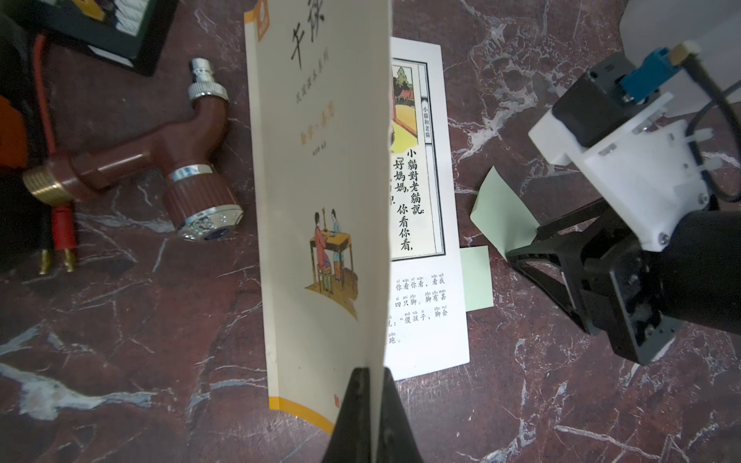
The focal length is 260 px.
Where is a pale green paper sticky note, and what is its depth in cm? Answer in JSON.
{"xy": [474, 256], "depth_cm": 23.1}
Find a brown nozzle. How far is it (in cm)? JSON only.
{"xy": [176, 148], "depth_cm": 15.3}
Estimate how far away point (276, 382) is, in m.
0.184
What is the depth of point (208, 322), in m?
0.176
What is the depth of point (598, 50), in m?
0.288
